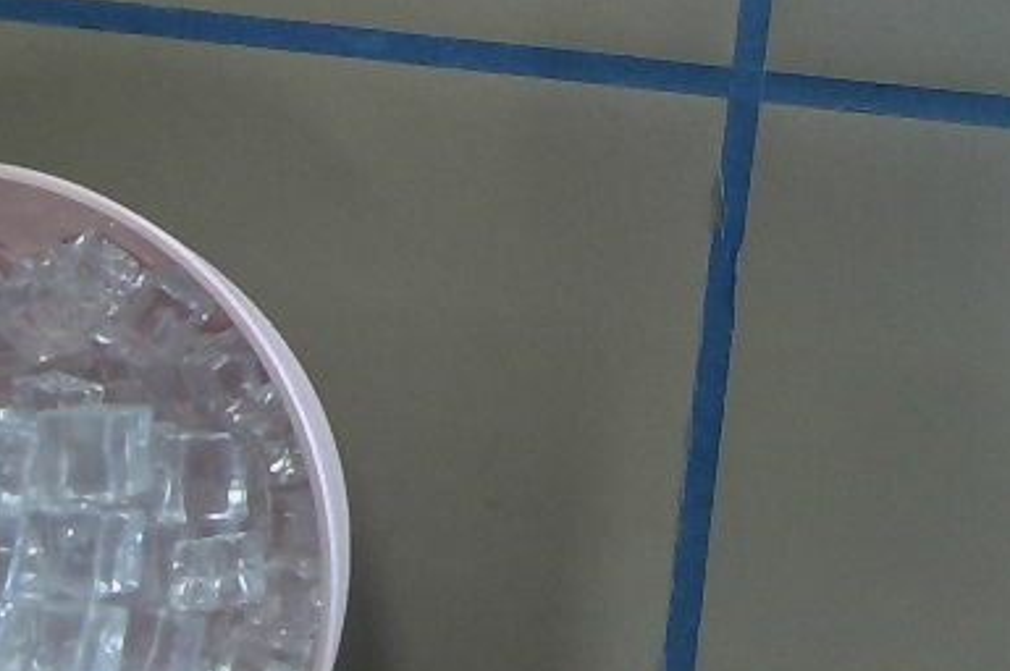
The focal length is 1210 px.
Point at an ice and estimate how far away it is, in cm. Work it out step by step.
Pixel: (213, 570)
Edges: (173, 576), (267, 567)
Apparent size = sqrt((267 - 173)^2 + (576 - 567)^2) = 94 px
Physical size ≈ 2.5 cm
Distance from the camera = focal length * physical size / apparent size = 1210 * 2.5 / 94 = 32.2 cm
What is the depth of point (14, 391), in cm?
34.6
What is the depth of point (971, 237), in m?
0.38
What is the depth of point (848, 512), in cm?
37.3
